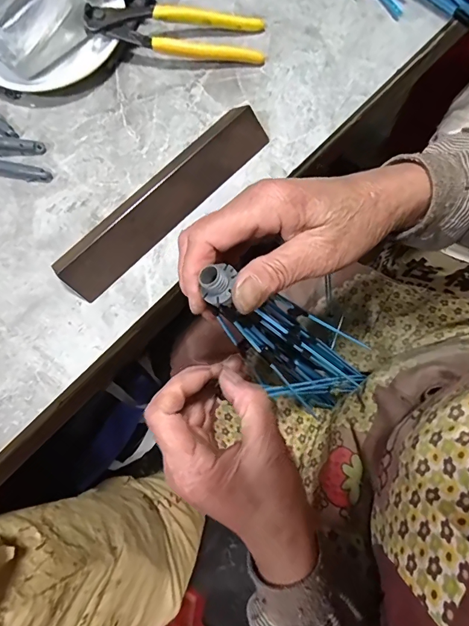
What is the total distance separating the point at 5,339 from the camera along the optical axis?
0.34 metres

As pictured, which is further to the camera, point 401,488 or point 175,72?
point 175,72

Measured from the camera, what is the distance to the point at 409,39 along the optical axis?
38.4 centimetres

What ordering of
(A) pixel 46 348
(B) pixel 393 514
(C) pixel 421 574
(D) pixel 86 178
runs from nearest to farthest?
1. (C) pixel 421 574
2. (B) pixel 393 514
3. (A) pixel 46 348
4. (D) pixel 86 178

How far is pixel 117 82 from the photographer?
389 millimetres

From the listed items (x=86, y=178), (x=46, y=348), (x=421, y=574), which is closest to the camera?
(x=421, y=574)

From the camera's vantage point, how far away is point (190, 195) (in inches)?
13.24

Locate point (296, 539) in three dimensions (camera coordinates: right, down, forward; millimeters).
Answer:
(38, 138, 242)

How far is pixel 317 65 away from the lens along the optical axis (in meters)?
0.38

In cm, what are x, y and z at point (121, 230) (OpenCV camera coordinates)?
(-9.4, -6.9, 33.1)

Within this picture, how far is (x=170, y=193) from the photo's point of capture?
12.98 inches

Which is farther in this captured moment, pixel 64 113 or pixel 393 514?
pixel 64 113

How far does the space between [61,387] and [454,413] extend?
0.937 ft

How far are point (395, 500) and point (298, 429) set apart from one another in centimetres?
19.7

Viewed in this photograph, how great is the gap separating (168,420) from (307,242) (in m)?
0.13

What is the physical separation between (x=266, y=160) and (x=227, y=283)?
18.8cm

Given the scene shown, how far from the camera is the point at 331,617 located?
0.804 ft

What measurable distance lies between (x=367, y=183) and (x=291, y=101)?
0.613 feet

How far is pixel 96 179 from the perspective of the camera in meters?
0.37

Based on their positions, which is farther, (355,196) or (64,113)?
(64,113)

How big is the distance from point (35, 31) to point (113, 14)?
70 millimetres

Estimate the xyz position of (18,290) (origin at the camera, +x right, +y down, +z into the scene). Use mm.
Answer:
(-188, -19, 346)

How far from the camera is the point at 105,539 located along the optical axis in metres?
0.51
